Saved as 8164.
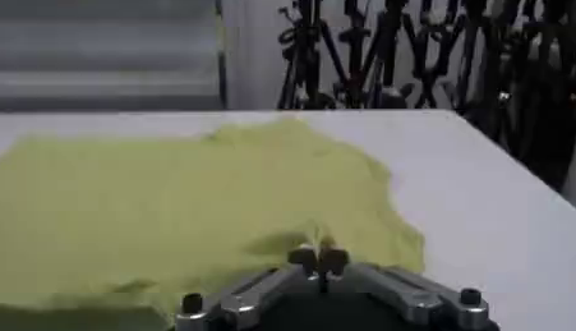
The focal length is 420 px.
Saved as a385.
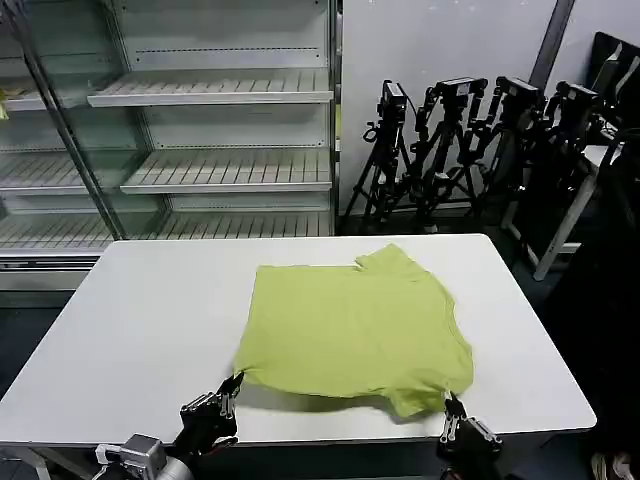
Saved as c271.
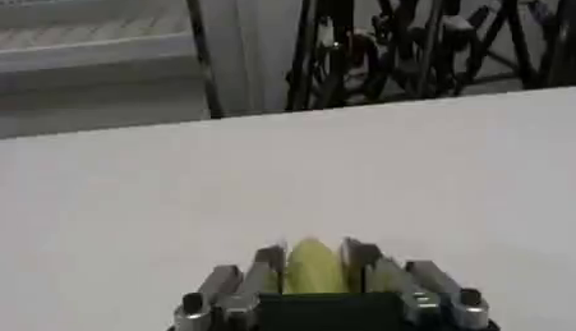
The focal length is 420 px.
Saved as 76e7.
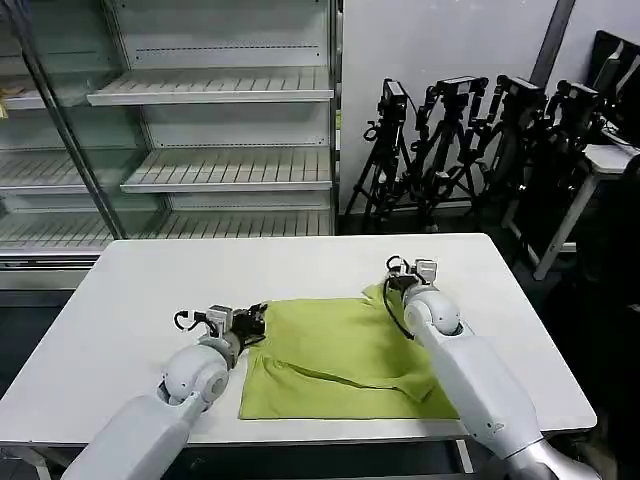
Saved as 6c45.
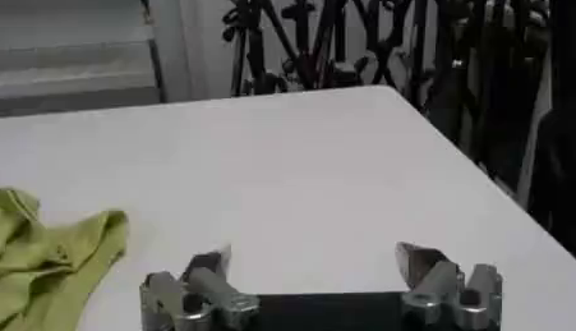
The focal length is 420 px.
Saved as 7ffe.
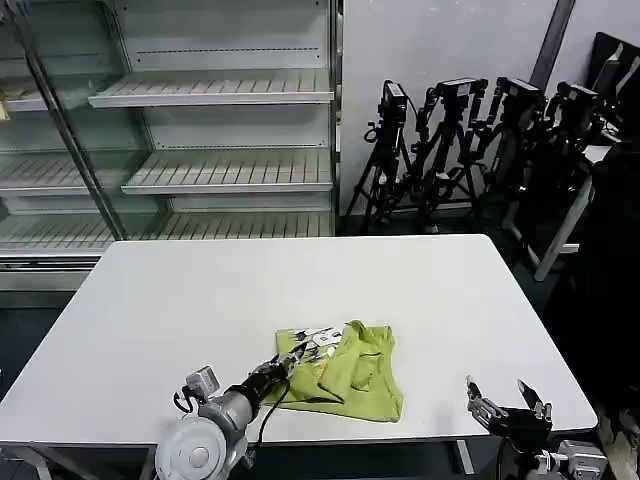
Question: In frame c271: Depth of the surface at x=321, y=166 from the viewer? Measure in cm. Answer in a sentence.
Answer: The depth of the surface at x=321, y=166 is 29.0cm.

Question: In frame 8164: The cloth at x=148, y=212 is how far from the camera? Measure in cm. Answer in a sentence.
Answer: The distance from the camera to the cloth at x=148, y=212 is 45.1cm.

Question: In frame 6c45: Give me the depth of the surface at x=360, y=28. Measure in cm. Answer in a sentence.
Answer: The z-distance from the camera to the surface at x=360, y=28 is 143.2cm.

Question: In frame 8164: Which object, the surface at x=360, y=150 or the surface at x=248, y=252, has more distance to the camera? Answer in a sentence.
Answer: Out of the surface at x=360, y=150 and the surface at x=248, y=252, the one further from the camera is the surface at x=360, y=150.

